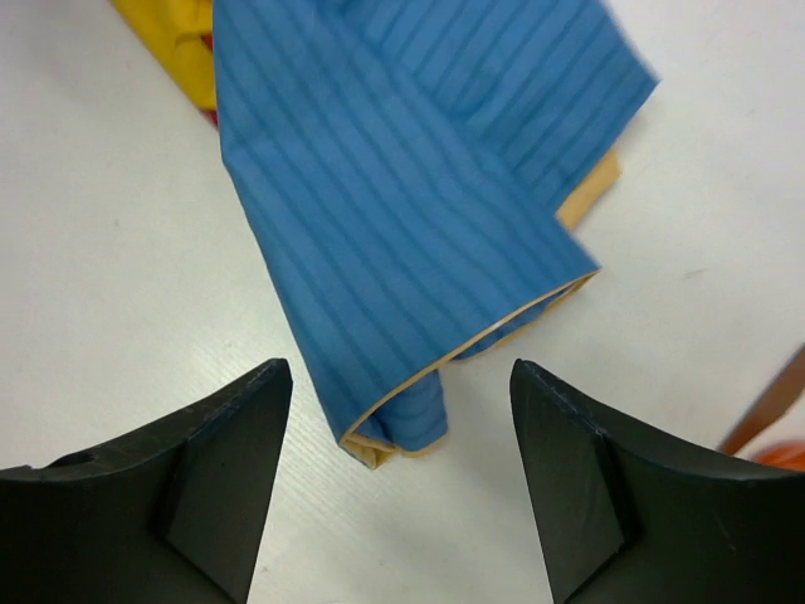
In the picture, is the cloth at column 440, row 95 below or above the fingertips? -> The cloth at column 440, row 95 appears above the fingertips in the picture.
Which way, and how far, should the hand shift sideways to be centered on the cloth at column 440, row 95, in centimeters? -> Seen from the wrist camera, the cloth at column 440, row 95 is offset from the fingertips by 2.0 cm to the right.
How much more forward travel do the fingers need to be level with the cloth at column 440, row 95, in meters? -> The along-axis distance from the fingertips to the cloth at column 440, row 95 works out to 0.159 m.
